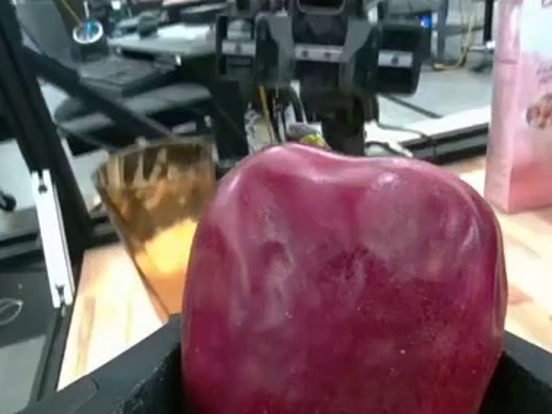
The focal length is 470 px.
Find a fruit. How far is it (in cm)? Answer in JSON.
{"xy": [347, 292], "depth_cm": 7.5}
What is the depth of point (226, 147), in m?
1.158
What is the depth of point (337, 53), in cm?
41.9
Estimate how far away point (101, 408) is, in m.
0.066
